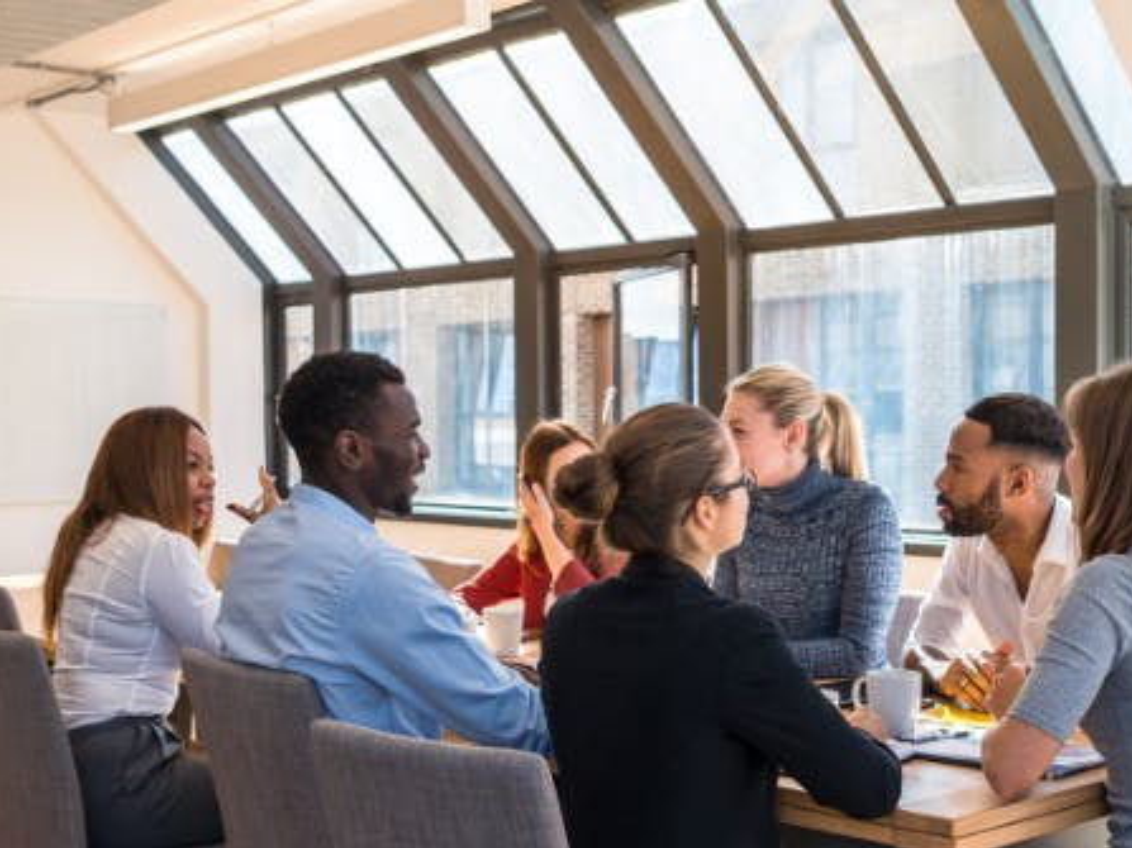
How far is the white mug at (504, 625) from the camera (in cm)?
362.5
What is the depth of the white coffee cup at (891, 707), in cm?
261.9
